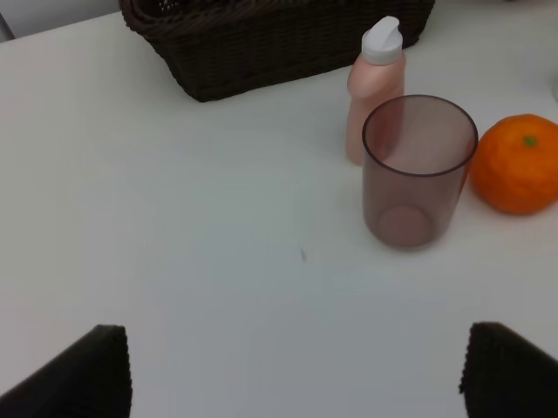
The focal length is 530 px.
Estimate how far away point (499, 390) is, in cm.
9.8
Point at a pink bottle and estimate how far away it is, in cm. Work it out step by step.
Position in the image: (375, 87)
Opposite edges: (347, 89), (403, 92)
Span in pixels = sqrt((403 - 347)^2 + (92 - 89)^2) = 56 px
Real span ≈ 4.4 cm
Distance from the camera = focal length * real span / span in pixels = 530 * 4.4 / 56 = 41.6 cm
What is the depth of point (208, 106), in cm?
50.1
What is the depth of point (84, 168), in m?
0.465
